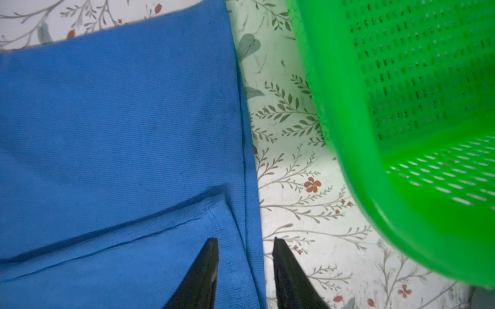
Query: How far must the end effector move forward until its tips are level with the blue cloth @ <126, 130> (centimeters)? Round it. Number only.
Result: 9
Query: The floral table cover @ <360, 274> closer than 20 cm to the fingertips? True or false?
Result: True
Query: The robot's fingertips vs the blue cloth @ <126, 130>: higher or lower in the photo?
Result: Lower
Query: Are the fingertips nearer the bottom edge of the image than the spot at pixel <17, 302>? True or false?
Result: False
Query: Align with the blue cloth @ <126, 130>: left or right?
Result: left
